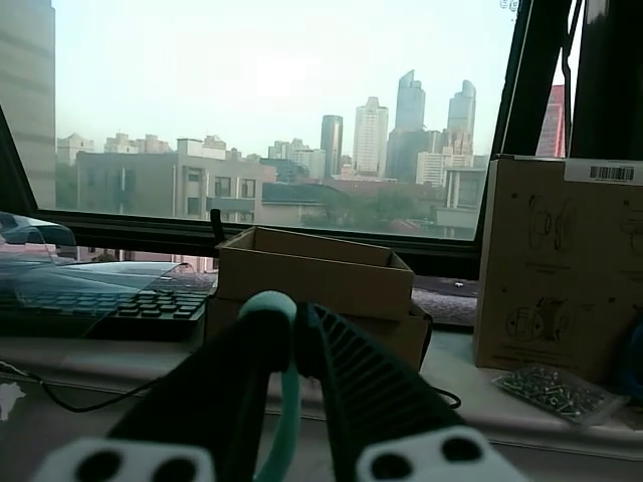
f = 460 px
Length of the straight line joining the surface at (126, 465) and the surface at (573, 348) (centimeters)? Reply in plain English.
distance from the surface at (126, 465) to the surface at (573, 348) is roughly 35.6 cm
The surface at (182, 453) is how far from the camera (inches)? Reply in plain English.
Measured from the camera, the surface at (182, 453) is 2.9 in away.
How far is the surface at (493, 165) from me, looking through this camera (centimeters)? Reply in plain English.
From the lens, the surface at (493, 165) is about 35.5 cm away.
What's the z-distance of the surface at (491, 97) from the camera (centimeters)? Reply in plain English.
The camera is separated from the surface at (491, 97) by 55.9 cm.
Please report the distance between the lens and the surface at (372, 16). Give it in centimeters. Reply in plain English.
The surface at (372, 16) sits 53.7 cm from the camera.
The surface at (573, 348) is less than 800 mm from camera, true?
yes
